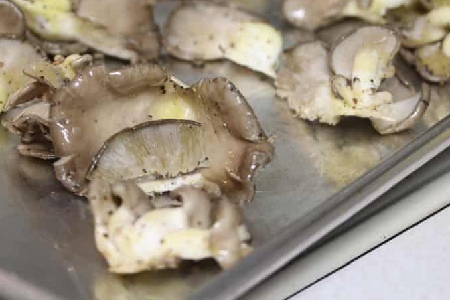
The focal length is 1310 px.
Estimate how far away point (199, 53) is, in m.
0.579
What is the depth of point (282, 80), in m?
0.558
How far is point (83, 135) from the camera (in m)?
0.496
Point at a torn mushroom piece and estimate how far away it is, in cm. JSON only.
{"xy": [155, 103], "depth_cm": 50.6}
